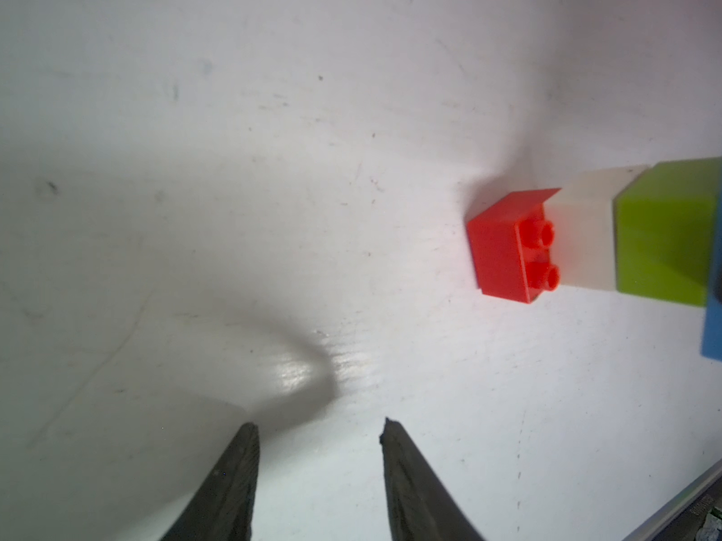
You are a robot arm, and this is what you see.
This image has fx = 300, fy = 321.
Along the gripper's forward direction, how far do the fingertips have left to the lego at pixel (512, 233)?
3.4 cm
Left of the end effector or right of it, where's the green brick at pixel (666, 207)?
right
What's the image-vertical offset of the green brick from the gripper's line in the wrist camera?
up 6.5 cm
Would you say the end effector should go up or down, in its camera view, to point directly at the lego at pixel (512, 233)?
up
